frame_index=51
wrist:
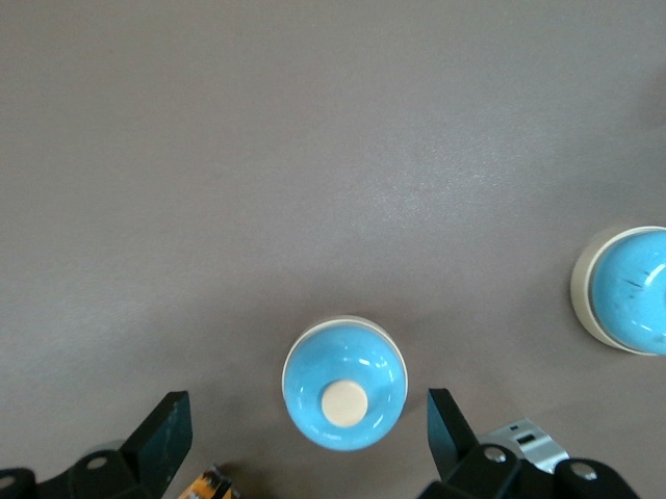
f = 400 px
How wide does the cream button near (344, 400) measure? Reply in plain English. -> Looks like 0.020 metres.
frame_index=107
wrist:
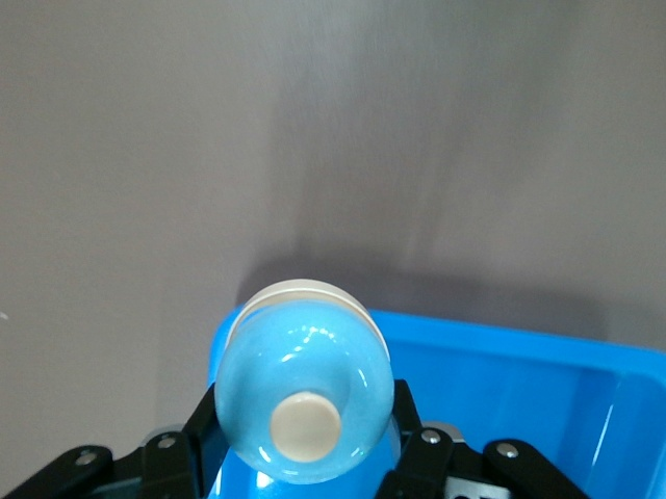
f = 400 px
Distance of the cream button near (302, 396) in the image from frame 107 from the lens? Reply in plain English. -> 0.114 metres from the camera.
